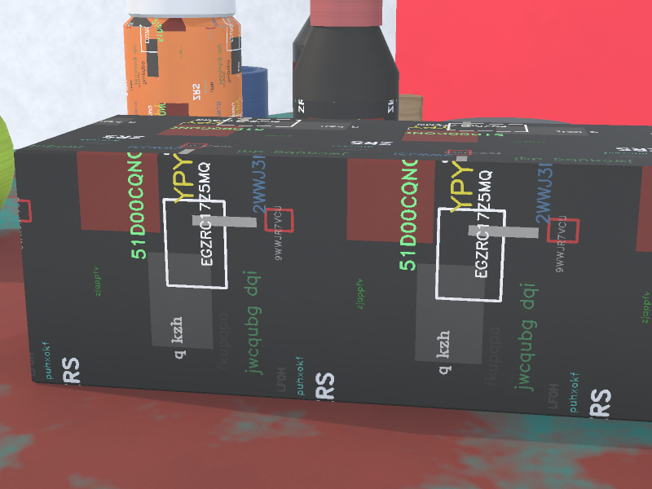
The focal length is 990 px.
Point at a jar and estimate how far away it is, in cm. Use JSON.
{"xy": [183, 58], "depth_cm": 57.6}
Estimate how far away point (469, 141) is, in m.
0.276
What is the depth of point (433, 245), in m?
0.250
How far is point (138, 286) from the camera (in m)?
0.265
